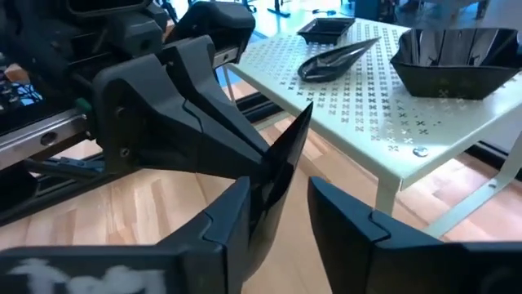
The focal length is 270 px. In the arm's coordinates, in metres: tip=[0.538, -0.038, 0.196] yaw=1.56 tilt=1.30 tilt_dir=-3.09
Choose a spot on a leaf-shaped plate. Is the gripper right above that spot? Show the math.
Leaf-shaped plate: at (287, 155)
Going straight down, the gripper lands at: (286, 192)
Error right in the image ≈ 0.004 m
Error up in the image ≈ 0.010 m
Image right, in the arm's axes = (cos(yaw), sin(yaw)) = (cos(1.56), sin(1.56)) = (0.011, 1.000)
Image up, in the arm's axes = (-sin(yaw), cos(yaw)) = (-1.000, 0.011)
Move = error right · image right + error up · image up = 0.004 · (0.011, 1.000) + 0.010 · (-1.000, 0.011) = (-0.010, 0.004) m
Target = tip + move = (0.538, -0.038) + (-0.010, 0.004) = (0.528, -0.034) m
Distance to move = √((-0.010)² + 0.004²) = 0.011 m
Lined up (within 0.02 m)? 0.011 < 0.02, so yes
